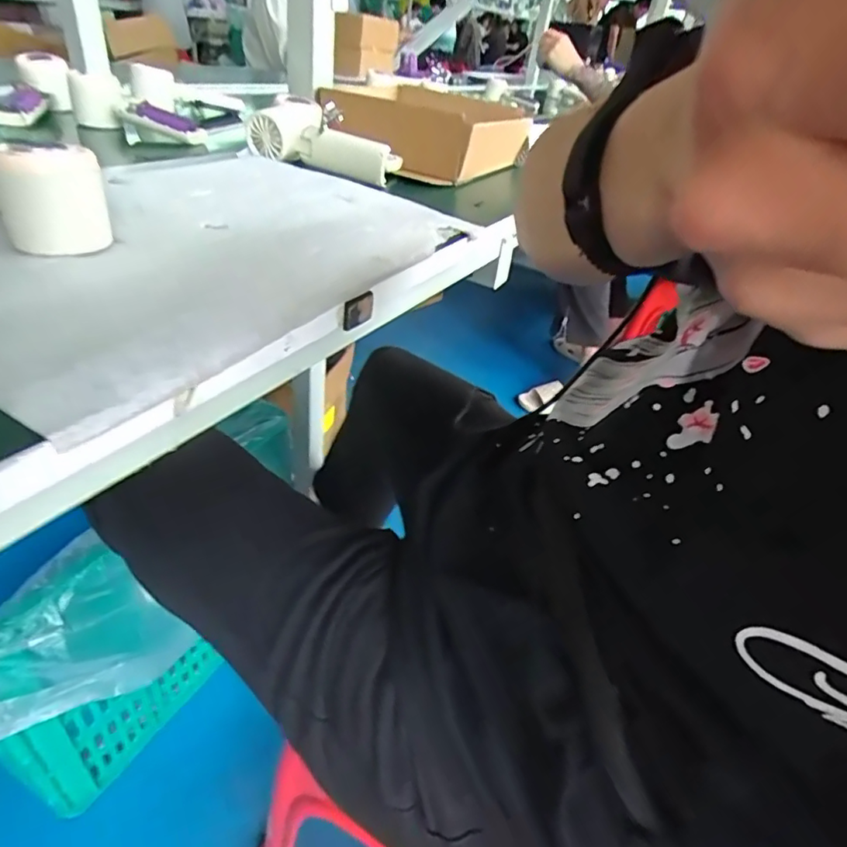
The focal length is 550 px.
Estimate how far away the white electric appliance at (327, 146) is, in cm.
63.5
